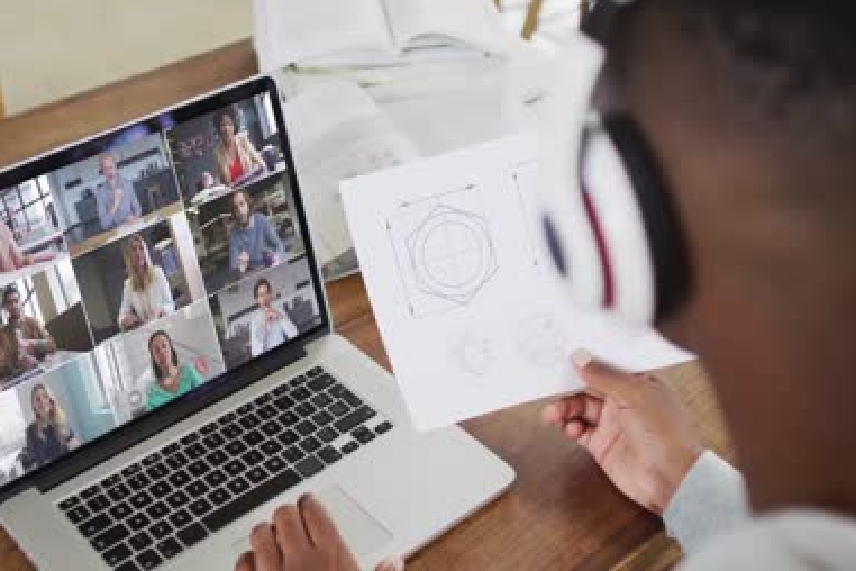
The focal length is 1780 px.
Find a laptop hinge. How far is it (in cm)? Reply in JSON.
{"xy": [169, 417], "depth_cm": 140.5}
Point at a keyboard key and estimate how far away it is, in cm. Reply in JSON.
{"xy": [252, 500], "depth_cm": 134.8}
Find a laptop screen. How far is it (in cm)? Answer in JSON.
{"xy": [117, 277], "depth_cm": 136.1}
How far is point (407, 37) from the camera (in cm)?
170.6
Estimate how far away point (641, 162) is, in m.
0.937
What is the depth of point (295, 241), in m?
1.446
